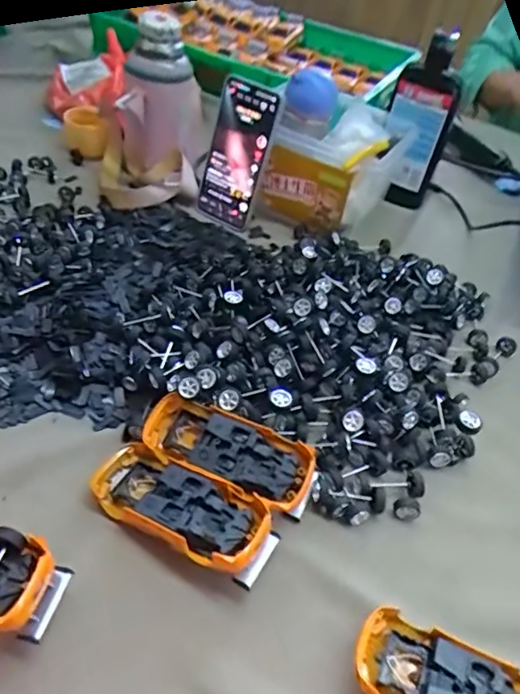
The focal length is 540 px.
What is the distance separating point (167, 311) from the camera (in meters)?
0.488

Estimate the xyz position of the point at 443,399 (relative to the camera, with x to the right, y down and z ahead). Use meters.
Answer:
(0.168, 0.048, 0.495)

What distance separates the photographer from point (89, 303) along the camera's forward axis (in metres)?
0.502

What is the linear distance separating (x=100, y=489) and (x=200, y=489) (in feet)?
0.242

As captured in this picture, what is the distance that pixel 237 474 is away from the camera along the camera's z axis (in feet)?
1.301

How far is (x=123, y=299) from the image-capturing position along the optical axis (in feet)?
1.690

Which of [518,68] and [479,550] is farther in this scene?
[518,68]

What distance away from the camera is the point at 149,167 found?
0.663 meters

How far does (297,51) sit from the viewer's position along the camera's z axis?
978 mm

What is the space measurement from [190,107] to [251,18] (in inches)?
17.83

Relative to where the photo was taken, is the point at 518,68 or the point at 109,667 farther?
the point at 518,68

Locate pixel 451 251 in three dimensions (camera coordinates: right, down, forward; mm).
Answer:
(248, -123, 698)

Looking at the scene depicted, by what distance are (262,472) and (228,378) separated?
0.084 meters

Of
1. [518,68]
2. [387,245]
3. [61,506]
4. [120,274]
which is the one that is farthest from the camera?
[518,68]

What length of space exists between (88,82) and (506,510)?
68.3 cm

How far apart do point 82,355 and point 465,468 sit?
342mm

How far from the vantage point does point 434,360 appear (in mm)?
536

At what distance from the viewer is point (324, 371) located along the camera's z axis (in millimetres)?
463

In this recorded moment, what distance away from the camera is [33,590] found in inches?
12.05

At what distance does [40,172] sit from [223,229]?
0.227 m

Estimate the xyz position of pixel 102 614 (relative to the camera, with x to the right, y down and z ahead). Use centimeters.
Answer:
(-9.9, 16.8, 33.8)

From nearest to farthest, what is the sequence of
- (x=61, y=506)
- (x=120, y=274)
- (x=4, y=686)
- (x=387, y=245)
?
(x=4, y=686), (x=61, y=506), (x=120, y=274), (x=387, y=245)
